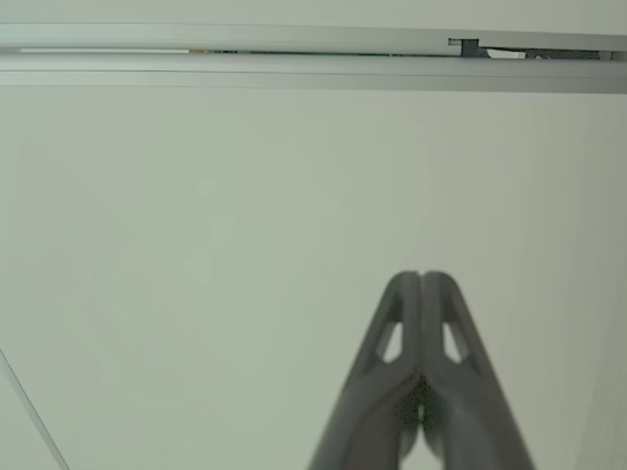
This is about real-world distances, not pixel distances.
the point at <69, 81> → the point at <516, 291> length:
0.643 m
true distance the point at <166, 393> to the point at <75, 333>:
0.179 m
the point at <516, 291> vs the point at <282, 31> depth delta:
0.117 m
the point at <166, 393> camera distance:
1.050 m
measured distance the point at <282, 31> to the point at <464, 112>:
0.230 m
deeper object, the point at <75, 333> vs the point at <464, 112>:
the point at <75, 333>
